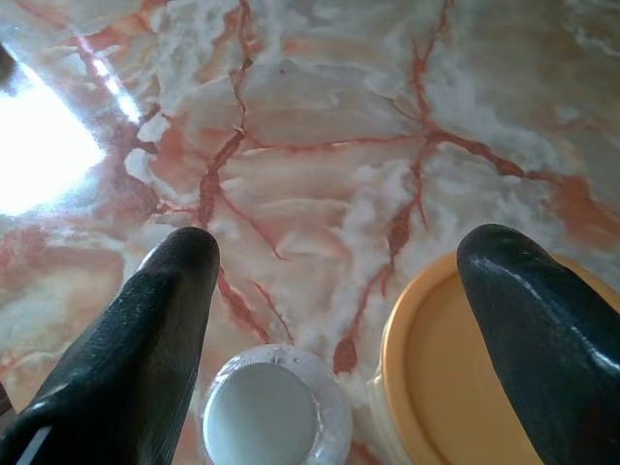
Operator: Measured from the camera, is the surface at (97, 263) farther than the surface at (437, 442)?
Robot: Yep.
Operator: What's the spatial distance between the surface at (582, 84) and the surface at (82, 71)?
Robot: Roughly 17 inches.
Operator: Locate the white cap with one point.
Robot: (266, 417)
